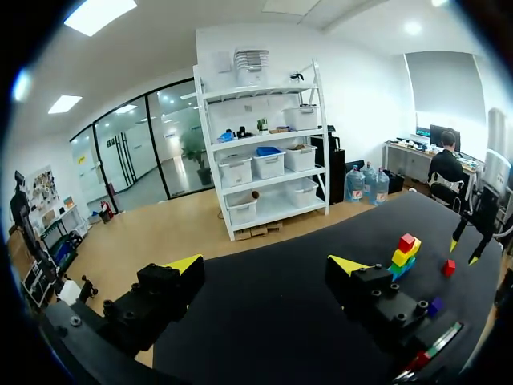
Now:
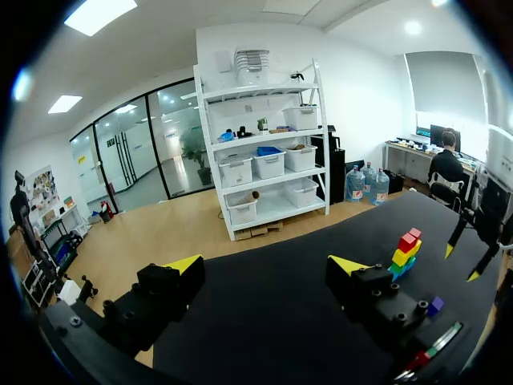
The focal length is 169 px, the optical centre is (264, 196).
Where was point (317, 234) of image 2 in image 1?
[317, 234]
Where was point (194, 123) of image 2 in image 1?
[194, 124]
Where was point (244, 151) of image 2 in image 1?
[243, 152]
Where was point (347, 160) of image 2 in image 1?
[347, 160]
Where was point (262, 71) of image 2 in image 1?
[262, 71]
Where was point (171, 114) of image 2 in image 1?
[171, 114]
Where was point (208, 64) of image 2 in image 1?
[207, 64]
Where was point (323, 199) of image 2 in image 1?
[323, 199]
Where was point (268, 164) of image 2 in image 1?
[267, 164]
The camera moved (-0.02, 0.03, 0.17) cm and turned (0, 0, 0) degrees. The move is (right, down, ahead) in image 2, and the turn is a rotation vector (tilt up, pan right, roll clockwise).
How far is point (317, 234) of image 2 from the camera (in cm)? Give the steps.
Same point in image 1: (317, 234)
Lens distortion: small
With the camera's turn undone = (317, 234) rotated by (0, 0, 0) degrees = (317, 234)
Shift in x = 317 − 317 = 0 px, too small to triangulate
Depth by eye ≈ 51.9 cm
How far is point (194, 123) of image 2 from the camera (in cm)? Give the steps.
Same point in image 1: (194, 124)
Lens distortion: too large to triangulate
Depth by eye ≈ 262.4 cm
